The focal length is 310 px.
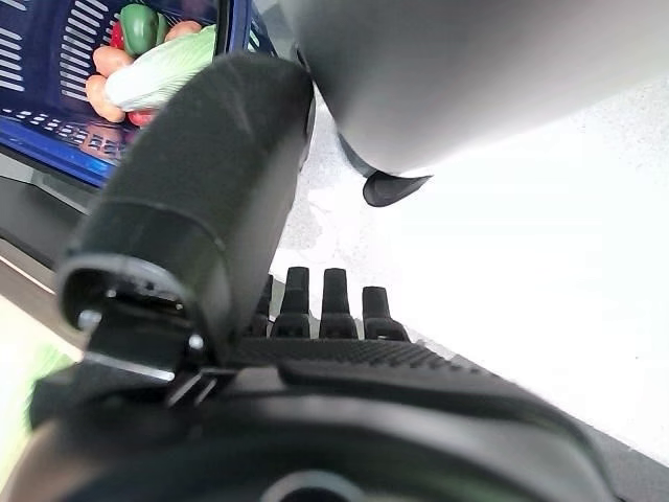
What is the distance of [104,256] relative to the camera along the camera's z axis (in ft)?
0.16

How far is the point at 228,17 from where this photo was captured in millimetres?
301

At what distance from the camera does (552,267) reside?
21.61 inches

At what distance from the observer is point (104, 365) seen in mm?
50

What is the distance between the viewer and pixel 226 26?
0.30 meters

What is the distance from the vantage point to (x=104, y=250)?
48 millimetres

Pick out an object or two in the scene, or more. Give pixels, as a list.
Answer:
- basket (43,73)
